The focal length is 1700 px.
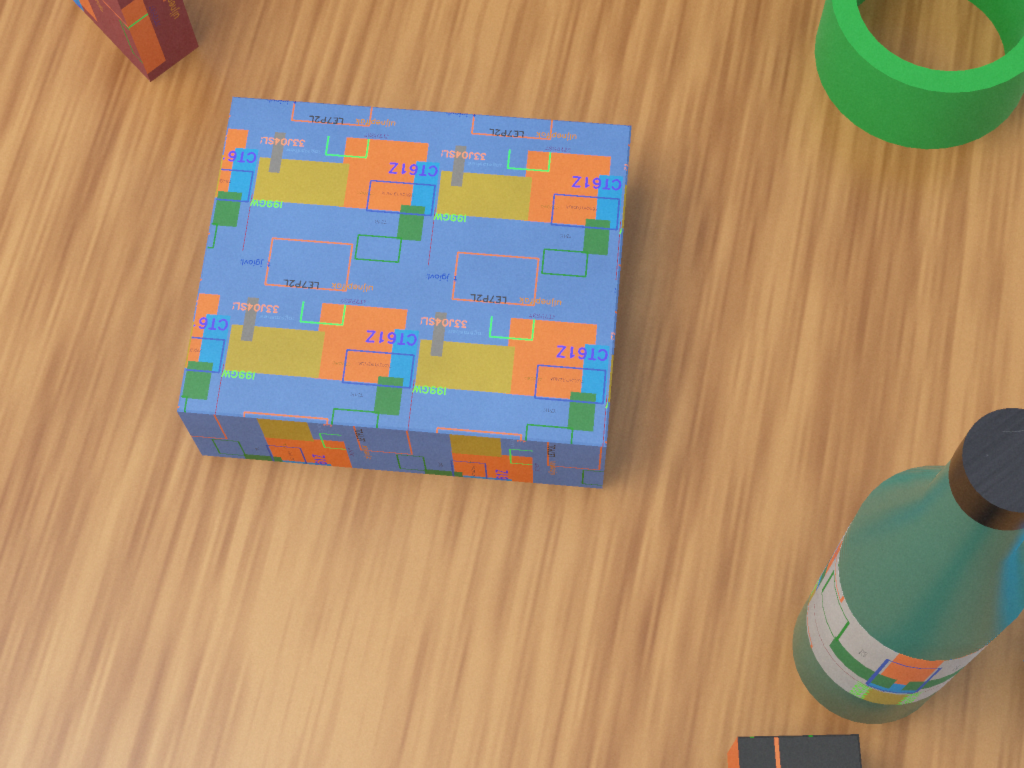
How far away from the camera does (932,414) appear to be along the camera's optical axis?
71.2cm

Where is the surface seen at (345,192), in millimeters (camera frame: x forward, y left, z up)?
(695, 68, 78)

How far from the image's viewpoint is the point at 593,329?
67.1 cm

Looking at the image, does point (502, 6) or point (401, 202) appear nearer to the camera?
point (401, 202)

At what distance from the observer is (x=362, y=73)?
0.778 metres

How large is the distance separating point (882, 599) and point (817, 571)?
6.00 inches

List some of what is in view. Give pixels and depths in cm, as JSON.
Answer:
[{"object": "box", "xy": [410, 292], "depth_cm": 67.8}]

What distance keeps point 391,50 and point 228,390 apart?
0.203m

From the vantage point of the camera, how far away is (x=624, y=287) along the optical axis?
736 millimetres

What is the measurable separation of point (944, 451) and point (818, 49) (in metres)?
0.193

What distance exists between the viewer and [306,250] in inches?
26.99

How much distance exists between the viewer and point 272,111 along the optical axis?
2.328 ft

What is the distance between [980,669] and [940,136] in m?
0.234

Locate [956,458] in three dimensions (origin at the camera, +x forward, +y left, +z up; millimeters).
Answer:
(470, -123, -21)

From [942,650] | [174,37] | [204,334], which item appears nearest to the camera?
[942,650]

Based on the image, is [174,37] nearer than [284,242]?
No

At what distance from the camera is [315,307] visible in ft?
2.219

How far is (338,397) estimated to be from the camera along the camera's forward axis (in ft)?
2.172
